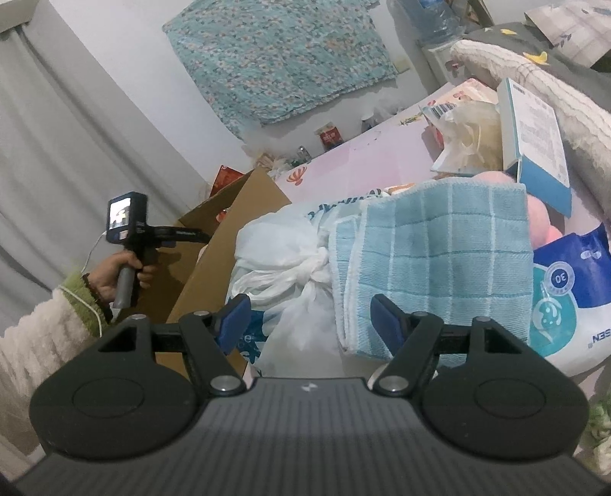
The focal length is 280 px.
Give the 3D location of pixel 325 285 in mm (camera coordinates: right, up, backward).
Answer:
(11, -40, -215)

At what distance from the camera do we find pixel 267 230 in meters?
0.274

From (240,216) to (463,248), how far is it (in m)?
0.317

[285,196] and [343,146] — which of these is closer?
[285,196]

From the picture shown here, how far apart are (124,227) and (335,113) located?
1689 millimetres

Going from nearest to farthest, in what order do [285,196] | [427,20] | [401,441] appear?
1. [401,441]
2. [285,196]
3. [427,20]

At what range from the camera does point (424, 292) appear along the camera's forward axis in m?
0.182

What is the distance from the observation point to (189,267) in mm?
614

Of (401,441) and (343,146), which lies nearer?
(401,441)

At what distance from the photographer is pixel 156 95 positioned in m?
1.468

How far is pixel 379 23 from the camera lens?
1321 mm

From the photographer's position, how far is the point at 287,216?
302mm

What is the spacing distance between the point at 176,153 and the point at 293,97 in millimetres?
836

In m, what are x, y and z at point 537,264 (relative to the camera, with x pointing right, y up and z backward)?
(0.137, -0.018, -0.132)

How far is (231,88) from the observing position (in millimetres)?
1748

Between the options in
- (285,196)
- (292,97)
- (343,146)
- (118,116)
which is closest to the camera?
(285,196)

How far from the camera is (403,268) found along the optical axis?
20.0 centimetres

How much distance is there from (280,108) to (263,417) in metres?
1.979

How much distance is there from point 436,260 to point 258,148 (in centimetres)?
204.7

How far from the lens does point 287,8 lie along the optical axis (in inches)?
52.65

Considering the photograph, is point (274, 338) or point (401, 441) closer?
point (401, 441)

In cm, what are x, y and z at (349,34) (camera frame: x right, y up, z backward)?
(23.5, 120.0, -139.9)

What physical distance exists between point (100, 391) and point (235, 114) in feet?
6.955
